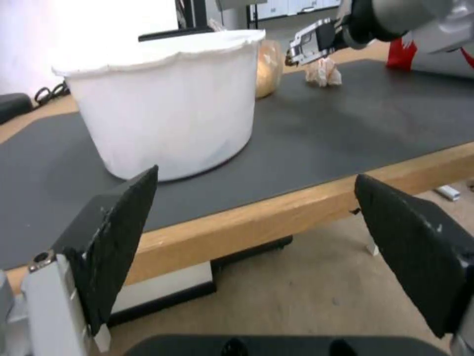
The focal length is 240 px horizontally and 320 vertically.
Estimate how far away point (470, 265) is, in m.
0.067
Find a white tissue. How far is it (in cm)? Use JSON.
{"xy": [323, 73], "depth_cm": 43.6}
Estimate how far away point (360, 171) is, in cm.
22.2
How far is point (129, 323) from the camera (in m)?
1.070
